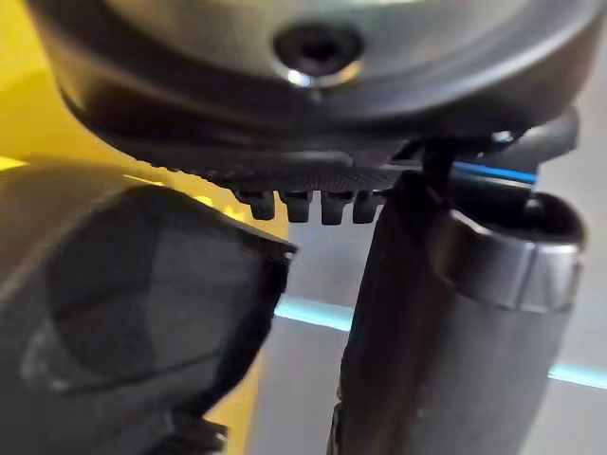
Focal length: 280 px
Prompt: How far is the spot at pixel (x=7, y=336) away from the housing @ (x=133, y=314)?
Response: 1.5 in

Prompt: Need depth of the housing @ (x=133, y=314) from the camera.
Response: 4.7 in

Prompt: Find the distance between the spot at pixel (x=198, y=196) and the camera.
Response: 7.7 in

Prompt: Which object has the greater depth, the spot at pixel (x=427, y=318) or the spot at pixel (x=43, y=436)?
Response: The spot at pixel (x=43, y=436)

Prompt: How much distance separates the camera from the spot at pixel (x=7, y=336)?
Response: 3.4 in

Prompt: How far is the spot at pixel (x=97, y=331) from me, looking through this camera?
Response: 4.3 in

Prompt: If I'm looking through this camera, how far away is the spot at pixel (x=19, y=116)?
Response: 3.9 in

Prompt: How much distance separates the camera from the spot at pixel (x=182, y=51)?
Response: 1.6 in

